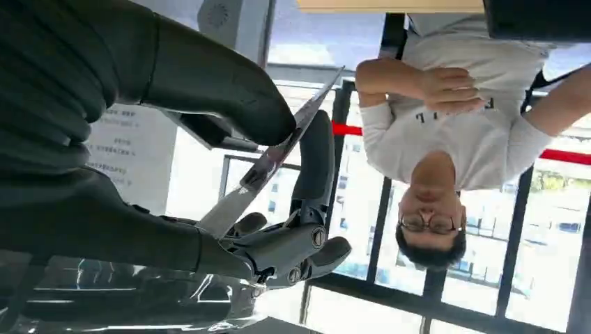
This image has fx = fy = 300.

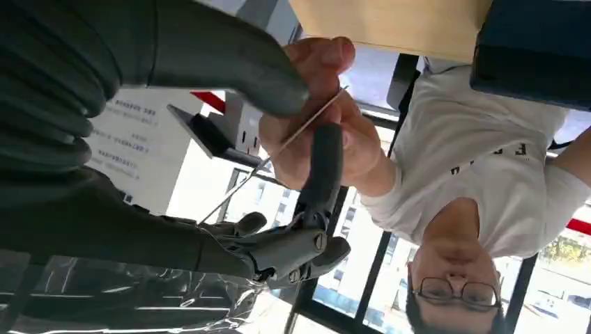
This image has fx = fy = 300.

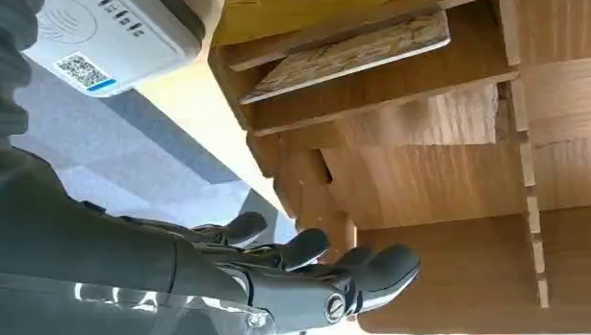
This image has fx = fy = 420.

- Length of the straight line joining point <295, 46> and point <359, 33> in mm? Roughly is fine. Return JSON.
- {"result_mm": 24}
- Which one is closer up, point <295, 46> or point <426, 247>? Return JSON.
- {"result": "point <295, 46>"}
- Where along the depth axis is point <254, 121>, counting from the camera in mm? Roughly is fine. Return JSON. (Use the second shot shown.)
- {"result_mm": 1140}
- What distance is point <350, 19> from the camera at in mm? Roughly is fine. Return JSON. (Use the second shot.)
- {"result_mm": 492}
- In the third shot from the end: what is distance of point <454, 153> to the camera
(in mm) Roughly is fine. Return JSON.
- {"result_mm": 770}
